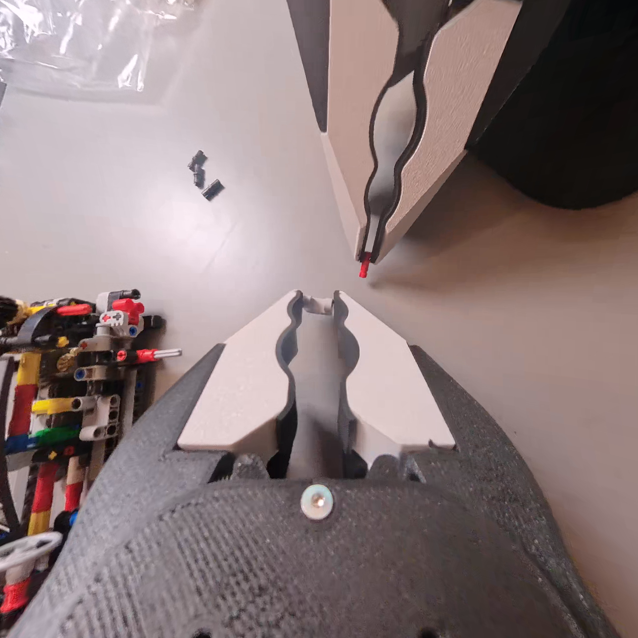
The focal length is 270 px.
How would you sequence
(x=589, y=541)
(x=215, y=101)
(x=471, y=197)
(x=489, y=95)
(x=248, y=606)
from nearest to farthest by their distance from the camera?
1. (x=248, y=606)
2. (x=489, y=95)
3. (x=589, y=541)
4. (x=471, y=197)
5. (x=215, y=101)

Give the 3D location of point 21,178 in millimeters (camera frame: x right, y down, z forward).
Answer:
(-254, -120, 229)

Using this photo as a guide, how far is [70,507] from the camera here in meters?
0.15

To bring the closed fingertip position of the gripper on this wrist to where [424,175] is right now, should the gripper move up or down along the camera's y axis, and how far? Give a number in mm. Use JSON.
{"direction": "up", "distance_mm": 49}

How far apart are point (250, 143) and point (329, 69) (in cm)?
12.4

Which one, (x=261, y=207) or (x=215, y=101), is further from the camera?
(x=215, y=101)

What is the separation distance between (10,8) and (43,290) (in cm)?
27.8

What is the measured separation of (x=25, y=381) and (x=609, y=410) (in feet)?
0.97

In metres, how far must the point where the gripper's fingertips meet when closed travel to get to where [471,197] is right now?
0.12

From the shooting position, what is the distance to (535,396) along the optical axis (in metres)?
0.14

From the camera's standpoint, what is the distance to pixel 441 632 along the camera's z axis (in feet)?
0.12

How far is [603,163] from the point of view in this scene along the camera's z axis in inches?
5.76

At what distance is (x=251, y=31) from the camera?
0.23 metres

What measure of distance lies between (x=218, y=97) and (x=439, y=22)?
18.9cm

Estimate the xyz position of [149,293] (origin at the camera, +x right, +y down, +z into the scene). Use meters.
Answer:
(-0.119, -0.018, 0.188)

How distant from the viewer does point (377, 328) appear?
0.341ft

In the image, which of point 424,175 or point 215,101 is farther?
point 215,101

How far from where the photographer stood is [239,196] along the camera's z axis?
0.20 meters

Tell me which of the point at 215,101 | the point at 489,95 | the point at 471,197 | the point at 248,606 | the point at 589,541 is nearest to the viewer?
the point at 248,606

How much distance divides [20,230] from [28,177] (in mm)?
52

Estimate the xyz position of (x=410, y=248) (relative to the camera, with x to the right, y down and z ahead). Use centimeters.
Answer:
(5.8, -4.5, 16.9)

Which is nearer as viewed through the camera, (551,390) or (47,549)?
(47,549)

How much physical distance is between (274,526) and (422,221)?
0.18m

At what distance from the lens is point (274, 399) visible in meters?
0.07

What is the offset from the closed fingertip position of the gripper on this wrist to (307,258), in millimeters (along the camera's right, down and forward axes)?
(-8, -25, 24)

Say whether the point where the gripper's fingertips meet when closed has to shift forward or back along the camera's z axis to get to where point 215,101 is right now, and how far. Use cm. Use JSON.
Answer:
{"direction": "forward", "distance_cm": 6.5}

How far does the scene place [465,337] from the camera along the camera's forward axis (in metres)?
0.15
